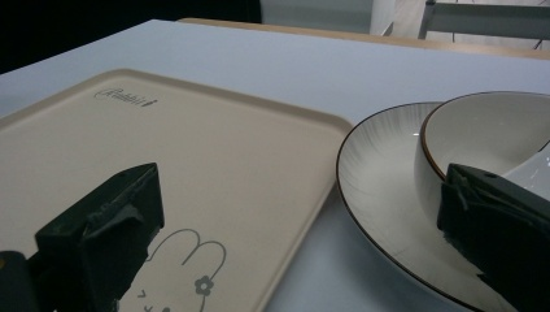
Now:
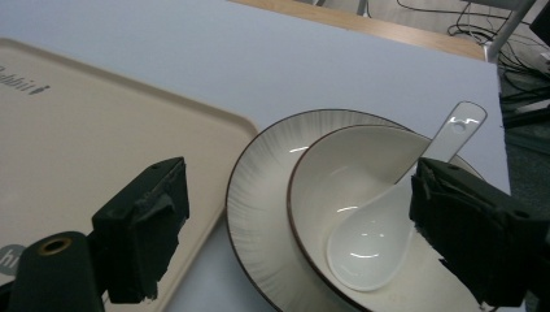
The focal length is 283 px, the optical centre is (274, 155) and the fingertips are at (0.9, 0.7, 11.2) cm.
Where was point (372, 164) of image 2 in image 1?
[497, 143]
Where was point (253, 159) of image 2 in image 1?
[356, 146]
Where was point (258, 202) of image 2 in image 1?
[364, 187]
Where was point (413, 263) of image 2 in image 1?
out of view
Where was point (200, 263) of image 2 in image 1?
[309, 245]
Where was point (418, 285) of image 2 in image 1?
out of view
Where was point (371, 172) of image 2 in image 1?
[496, 151]
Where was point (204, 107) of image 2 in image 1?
[295, 110]
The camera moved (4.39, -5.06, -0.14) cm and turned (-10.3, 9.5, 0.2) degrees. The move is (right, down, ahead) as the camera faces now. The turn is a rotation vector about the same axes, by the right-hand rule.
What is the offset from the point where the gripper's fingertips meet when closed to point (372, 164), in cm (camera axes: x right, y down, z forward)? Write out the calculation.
In image 1: (497, 143)
Lens distortion: small
Corrected for the turn = (497, 143) rotated by (10.3, -9.5, -0.2) degrees = (433, 94)
Parallax in y = 94 - 164 = -70 px
Pixels from centre = 94 - 155 = -61 px
Depth = (focal length * move down - pixels from centre * move ahead) / parallax = (283 * (-5.06) - (-61) * (-0.14)) / (-70) = (-1431.98 - 8.54) / (-70) = -1440.52 / (-70) = 20.6 cm
Right of the camera = (x - centre x) * depth / focal length = (372 - 274) * 20.6 / 283 = 7.1 cm
Down from the camera = (y - centre y) * depth / focal length = (164 - 155) * 20.6 / 283 = 0.7 cm
Offset = (right, down, depth) - fingertips = (7.1, 0.7, 20.6) - (0.9, 0.7, 11.2) = (6.2, 0.0, 9.4) cm
Between the fingers? no
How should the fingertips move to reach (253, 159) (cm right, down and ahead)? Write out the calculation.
In image 1: (356, 146)
Lens distortion: small
Corrected for the turn = (356, 146) rotated by (10.3, -9.5, -0.2) degrees = (308, 95)
Parallax in y = 95 - 159 = -64 px
Pixels from centre = 95 - 155 = -60 px
Depth = (focal length * move down - pixels from centre * move ahead) / parallax = (283 * (-5.06) - (-60) * (-0.14)) / (-64) = (-1431.98 - 8.4) / (-64) = -1440.38 / (-64) = 22.5 cm
Right of the camera = (x - centre x) * depth / focal length = (253 - 274) * 22.5 / 283 = -1.7 cm
Down from the camera = (y - centre y) * depth / focal length = (159 - 155) * 22.5 / 283 = 0.3 cm
Offset = (right, down, depth) - fingertips = (-1.7, 0.3, 22.5) - (0.9, 0.7, 11.2) = (-2.6, -0.4, 11.3) cm
Between the fingers? no
